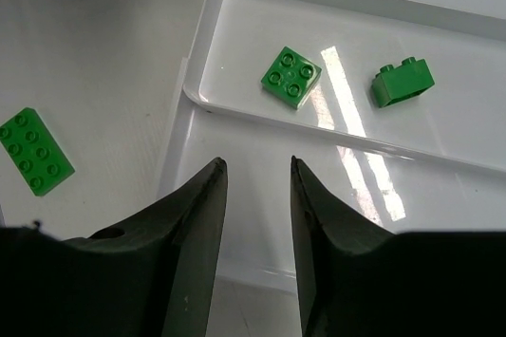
(1) How long is the green brick near <38, 158> from one end to the other, in inches?
Solution: Roughly 2.5 inches.
(2) How wide is the green brick near <38, 158> from the gripper's point of view, in inches?
Solution: Roughly 1.3 inches.
(3) What is the depth value of the green brick near <38, 158>, in inches?
Solution: Roughly 11.0 inches.
